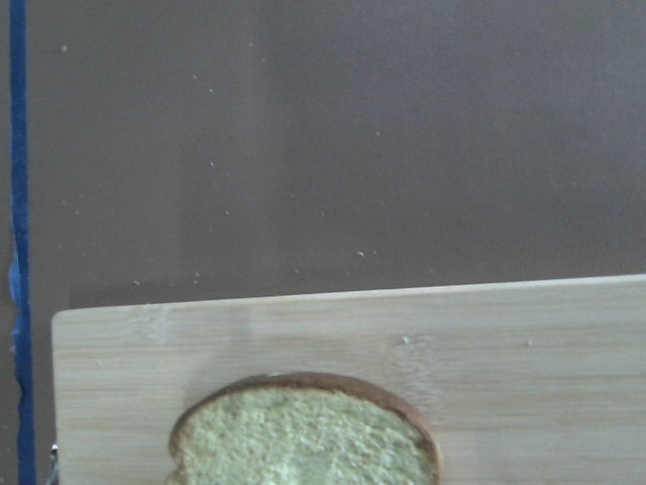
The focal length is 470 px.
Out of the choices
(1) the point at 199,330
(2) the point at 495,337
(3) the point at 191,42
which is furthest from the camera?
(3) the point at 191,42

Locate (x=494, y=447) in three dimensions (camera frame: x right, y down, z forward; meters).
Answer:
(0.066, 0.080, 0.181)

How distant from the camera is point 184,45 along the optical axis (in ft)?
0.74

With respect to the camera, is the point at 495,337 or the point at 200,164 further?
the point at 200,164

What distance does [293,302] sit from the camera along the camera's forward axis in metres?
0.20

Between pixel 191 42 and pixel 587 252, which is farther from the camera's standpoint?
pixel 191 42

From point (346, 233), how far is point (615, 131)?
0.390ft

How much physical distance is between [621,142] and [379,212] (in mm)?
103

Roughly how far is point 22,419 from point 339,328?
0.17 meters

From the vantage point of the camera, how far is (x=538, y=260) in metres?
0.20

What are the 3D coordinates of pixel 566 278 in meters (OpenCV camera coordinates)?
(0.100, 0.015, 0.193)

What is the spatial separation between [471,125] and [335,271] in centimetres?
8.7

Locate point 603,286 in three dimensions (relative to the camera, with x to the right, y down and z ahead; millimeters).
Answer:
(106, 17, 177)

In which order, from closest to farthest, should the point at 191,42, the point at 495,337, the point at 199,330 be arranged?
the point at 495,337 → the point at 199,330 → the point at 191,42

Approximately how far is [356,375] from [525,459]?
7.1cm

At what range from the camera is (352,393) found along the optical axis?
6.76 inches

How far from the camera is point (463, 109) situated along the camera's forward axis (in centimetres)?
20.2

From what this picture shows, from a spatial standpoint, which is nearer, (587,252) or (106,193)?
(587,252)

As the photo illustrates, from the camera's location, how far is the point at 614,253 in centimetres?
19.0

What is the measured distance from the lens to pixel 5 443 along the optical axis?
0.24 meters

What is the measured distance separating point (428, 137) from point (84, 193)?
169 mm

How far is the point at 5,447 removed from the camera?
23.8 centimetres

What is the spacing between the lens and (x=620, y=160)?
0.19m
